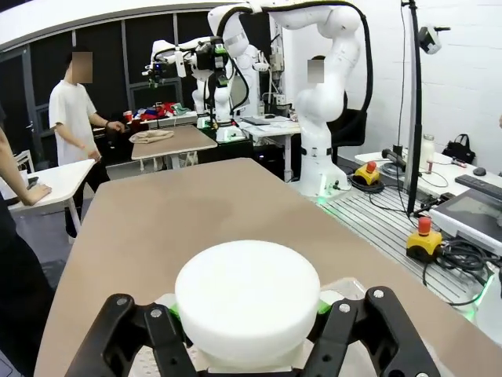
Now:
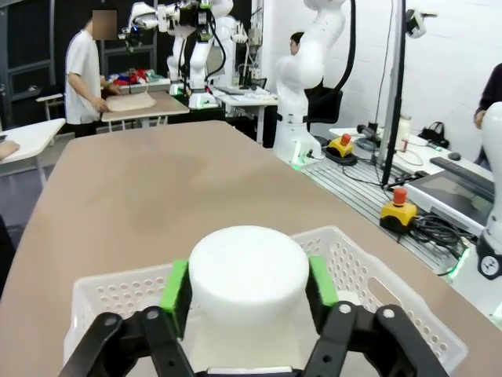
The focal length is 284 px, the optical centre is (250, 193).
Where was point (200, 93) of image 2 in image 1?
[226, 126]
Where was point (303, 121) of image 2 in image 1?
[328, 153]
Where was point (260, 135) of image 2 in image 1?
[288, 163]
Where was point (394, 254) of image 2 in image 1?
[413, 293]
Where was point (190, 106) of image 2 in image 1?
[218, 140]
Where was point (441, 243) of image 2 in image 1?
[467, 269]
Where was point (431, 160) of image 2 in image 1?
[456, 179]
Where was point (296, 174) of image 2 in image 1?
[320, 213]
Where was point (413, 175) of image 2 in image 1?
[439, 198]
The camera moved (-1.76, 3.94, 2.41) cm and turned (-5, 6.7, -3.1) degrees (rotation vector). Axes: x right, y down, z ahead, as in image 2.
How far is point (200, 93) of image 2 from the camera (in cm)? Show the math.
In image 1: (226, 126)
Lens distortion: too large to triangulate
Depth by eye ~ 191.7 cm
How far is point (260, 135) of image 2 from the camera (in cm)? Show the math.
In image 1: (288, 163)
Lens distortion: small
With the camera's turn undone = (288, 163) rotated by (5, -6.7, 3.1) degrees = (257, 139)
Disparity in y = 139 - 135 = 4 px, too small to triangulate
Depth by eye ~ 222.9 cm
